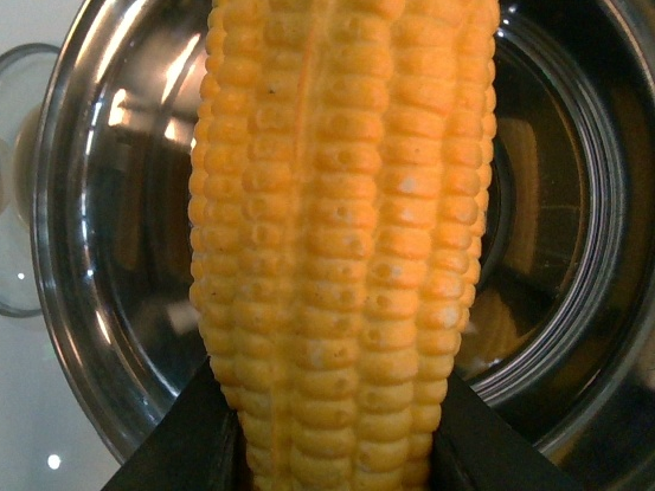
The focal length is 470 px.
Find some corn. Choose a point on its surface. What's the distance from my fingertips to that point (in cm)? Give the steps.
Where the fingertips would meet: at (313, 318), depth ≈ 10.0 cm
Corn: at (345, 129), depth ≈ 6.2 cm
Forward = object depth - fingertip depth = 6.2 - 10.0 = -3.8 cm
Right of the fingertips ≈ 0.1 cm
Down from the fingertips ≈ -3.3 cm
Straight-line distance = √(forward² + right² + down²) = √((-3.8)² + 0.1² + (-3.3)²) = 5.0 cm
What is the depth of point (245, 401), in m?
0.068
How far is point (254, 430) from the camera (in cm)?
6.8
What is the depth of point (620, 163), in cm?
13.9
